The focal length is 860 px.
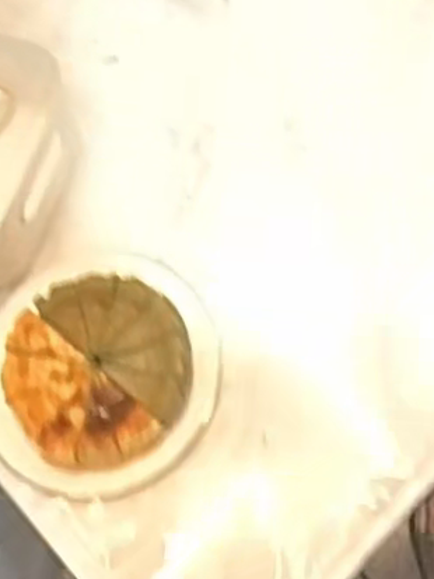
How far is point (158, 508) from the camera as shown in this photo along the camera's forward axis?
719 mm

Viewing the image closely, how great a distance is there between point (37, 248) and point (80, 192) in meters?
0.07

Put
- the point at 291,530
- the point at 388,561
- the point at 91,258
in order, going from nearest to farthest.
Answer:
1. the point at 291,530
2. the point at 91,258
3. the point at 388,561

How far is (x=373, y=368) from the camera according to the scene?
73.5 centimetres

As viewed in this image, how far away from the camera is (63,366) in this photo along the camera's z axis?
2.374ft

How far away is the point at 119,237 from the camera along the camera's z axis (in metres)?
0.79

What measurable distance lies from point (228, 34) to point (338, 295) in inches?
11.35

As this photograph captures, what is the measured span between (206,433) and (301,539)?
0.11m

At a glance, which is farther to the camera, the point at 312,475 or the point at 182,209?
the point at 182,209

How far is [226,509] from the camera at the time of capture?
0.72 meters

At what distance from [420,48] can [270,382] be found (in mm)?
355

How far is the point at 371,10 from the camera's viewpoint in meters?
0.83

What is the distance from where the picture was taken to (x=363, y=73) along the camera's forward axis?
815mm

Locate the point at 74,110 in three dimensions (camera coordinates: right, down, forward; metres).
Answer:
(-0.137, -0.175, 0.841)

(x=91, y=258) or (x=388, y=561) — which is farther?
(x=388, y=561)

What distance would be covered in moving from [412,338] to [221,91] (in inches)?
11.78

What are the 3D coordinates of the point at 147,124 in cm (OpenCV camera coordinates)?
(-6.7, -16.0, 83.2)

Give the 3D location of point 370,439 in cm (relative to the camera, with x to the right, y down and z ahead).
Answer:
(12.7, 12.3, 72.2)

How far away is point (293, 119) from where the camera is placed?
811 millimetres

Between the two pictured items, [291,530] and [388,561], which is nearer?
[291,530]

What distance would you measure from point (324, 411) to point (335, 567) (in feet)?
0.39

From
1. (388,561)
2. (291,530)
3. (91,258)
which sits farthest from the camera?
(388,561)

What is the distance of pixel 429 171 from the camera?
779 millimetres
